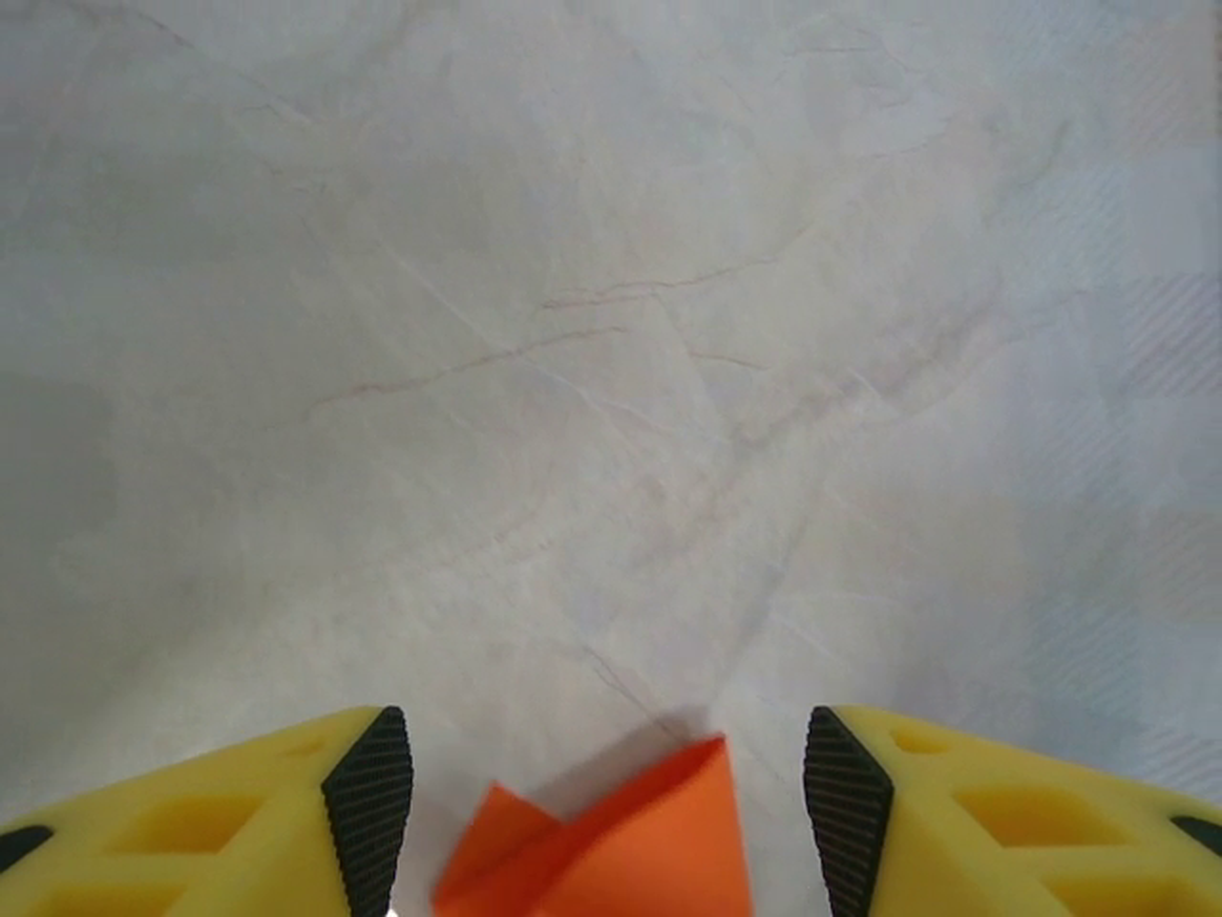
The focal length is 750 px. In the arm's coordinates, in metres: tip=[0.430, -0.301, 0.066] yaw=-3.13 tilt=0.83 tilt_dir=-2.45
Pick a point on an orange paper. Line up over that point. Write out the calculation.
Orange paper: pixel (655, 851)
Where the gripper would land: (429, 675)
Offset right in the image ≈ 0.045 m
Offset up in the image ≈ -0.041 m
Image right, in the arm's axes = (cos(yaw), sin(yaw)) = (cos(-3.13), sin(-3.13)) = (-1.000, -0.012)
Image up, in the arm's axes = (-sin(yaw), cos(yaw)) = (0.012, -1.000)
Move = offset right * image right + offset up * image up = 0.045 * (-1.000, -0.012) + (-0.041) * (0.012, -1.000) = (-0.045, 0.040) m
Target = tip + move = (0.430, -0.301) + (-0.045, 0.040) = (0.385, -0.261) m
Distance to move = sqrt((-0.045)^2 + 0.040^2) = 0.060 m
Already lined up (within 0.02 m)? 0.060 >= 0.02, so no
